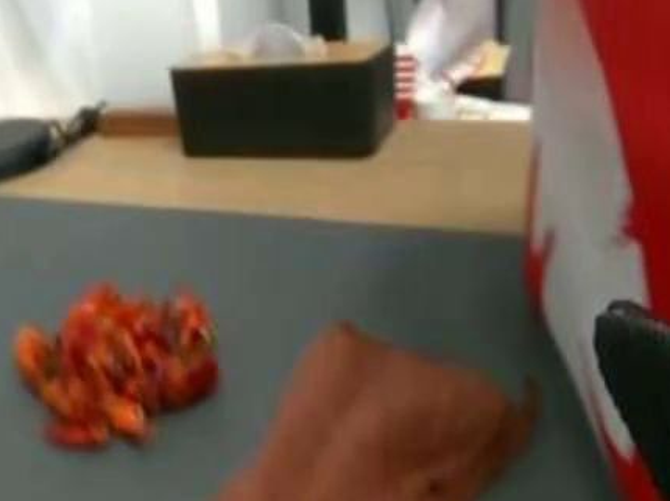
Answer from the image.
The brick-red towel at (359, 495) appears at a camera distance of 367 mm.
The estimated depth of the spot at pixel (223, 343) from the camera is 534 mm.
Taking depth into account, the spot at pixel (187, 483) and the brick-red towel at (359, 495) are 107 mm apart.
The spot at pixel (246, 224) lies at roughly 693 mm from the camera.
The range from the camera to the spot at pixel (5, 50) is 1039 mm.
